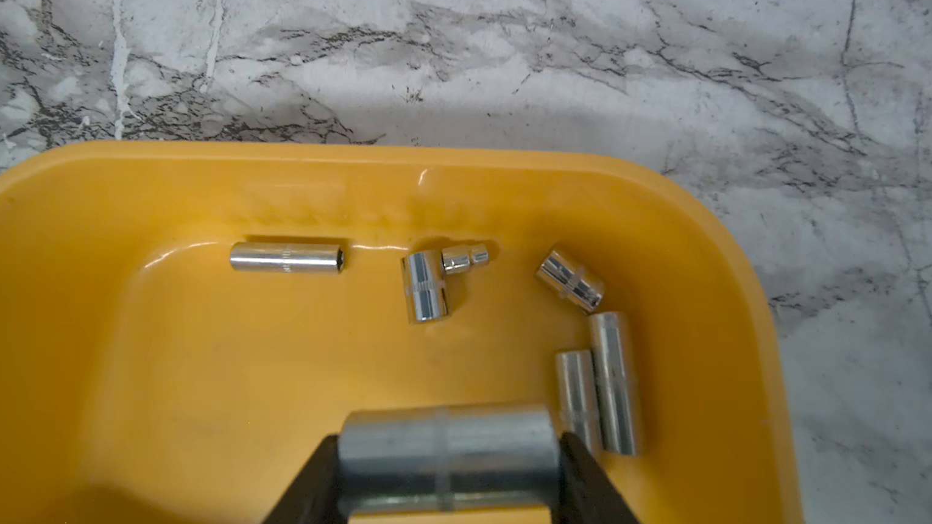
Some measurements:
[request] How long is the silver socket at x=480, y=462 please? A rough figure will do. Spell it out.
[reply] Four centimetres.
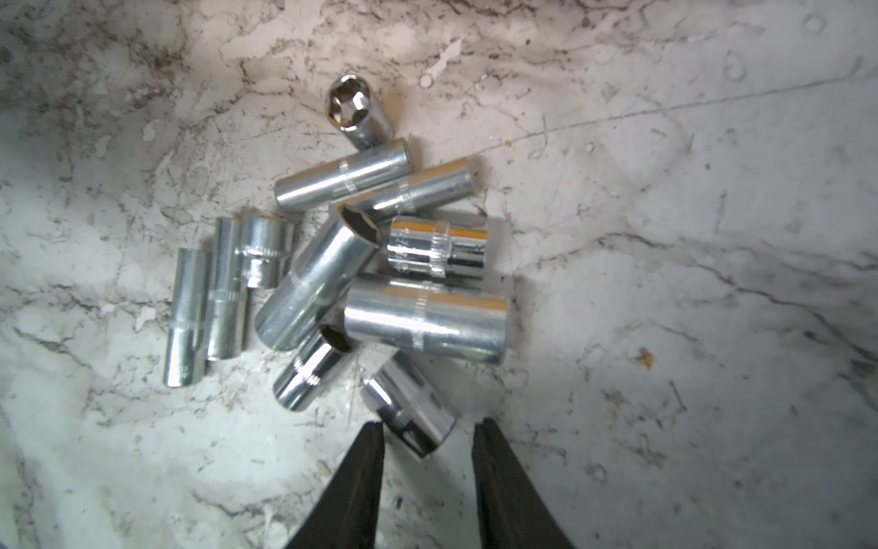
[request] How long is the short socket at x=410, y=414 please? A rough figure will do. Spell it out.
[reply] Three centimetres.
